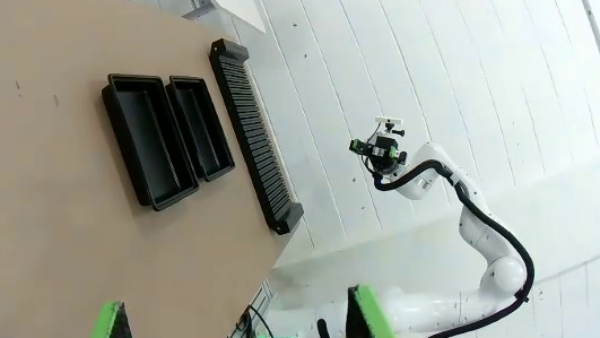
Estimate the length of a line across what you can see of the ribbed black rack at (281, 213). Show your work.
True size ≈ 46.8 cm
Edge pixels: (223, 40), (289, 231)
Size in pixels = √((289 - 223)² + (231 - 40)²) = 202 px
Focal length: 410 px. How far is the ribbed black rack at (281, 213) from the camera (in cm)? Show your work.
Distance from the camera = focal length · true size / size in pixels = 410 · 46.8 / 202 = 95.0 cm
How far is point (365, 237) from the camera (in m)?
2.082
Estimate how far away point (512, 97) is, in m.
1.732
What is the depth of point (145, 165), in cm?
55.8
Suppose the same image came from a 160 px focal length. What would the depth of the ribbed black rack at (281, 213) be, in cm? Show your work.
Distance from the camera = focal length · true size / size in pixels = 160 · 46.8 / 202 = 37.1 cm
